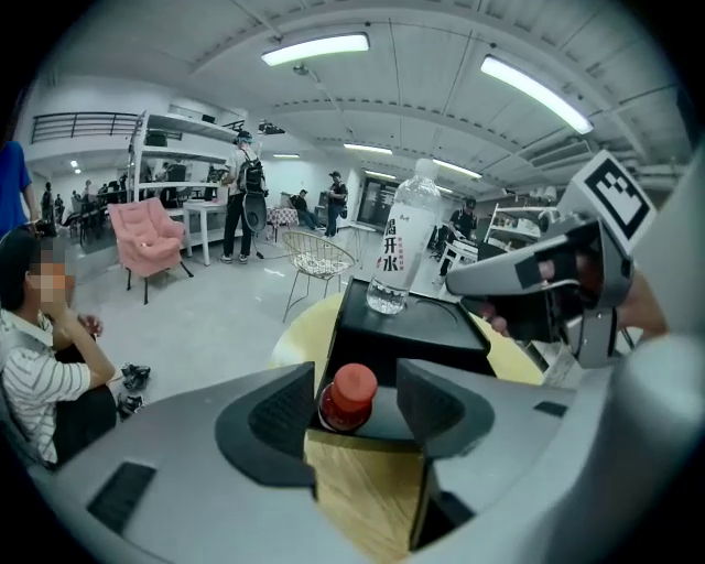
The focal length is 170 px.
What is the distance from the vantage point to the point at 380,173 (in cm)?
489.5

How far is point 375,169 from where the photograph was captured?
16.291ft

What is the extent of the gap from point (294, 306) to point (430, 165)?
5.183ft

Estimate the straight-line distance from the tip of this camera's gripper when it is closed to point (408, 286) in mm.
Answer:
144

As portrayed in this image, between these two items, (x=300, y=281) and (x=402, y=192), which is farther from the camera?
(x=300, y=281)

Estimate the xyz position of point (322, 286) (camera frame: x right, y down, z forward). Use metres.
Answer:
(-0.409, 0.074, 2.015)

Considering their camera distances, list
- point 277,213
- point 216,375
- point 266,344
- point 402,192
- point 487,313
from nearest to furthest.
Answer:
point 487,313 → point 402,192 → point 216,375 → point 266,344 → point 277,213

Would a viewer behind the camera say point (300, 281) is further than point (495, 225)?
No

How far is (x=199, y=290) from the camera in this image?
133.5cm

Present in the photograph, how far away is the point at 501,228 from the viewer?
2.737 m

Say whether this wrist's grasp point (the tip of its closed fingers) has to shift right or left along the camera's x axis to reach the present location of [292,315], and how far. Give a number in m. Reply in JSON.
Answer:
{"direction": "left", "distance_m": 0.580}

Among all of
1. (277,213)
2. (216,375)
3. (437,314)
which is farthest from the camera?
(277,213)

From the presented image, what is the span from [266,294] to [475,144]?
4493 millimetres

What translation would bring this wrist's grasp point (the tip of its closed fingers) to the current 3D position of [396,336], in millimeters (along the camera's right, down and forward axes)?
(45, 20, 101)

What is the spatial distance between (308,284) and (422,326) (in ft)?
6.013

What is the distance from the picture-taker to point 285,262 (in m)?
2.407

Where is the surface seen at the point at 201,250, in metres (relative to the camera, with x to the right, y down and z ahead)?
(-2.414, -0.475, 2.032)

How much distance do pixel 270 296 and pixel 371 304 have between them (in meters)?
1.614

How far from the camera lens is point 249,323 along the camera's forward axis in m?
1.218

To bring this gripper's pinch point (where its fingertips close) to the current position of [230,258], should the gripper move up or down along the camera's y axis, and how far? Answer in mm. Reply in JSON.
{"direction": "up", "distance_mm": 366}

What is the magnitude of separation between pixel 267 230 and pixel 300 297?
243.7 cm

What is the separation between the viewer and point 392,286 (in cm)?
22.7

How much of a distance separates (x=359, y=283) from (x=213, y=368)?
1153 mm

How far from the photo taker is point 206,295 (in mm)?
1303

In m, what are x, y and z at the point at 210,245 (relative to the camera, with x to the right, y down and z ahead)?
(-2.467, -0.613, 2.287)

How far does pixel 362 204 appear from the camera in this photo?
511.0cm
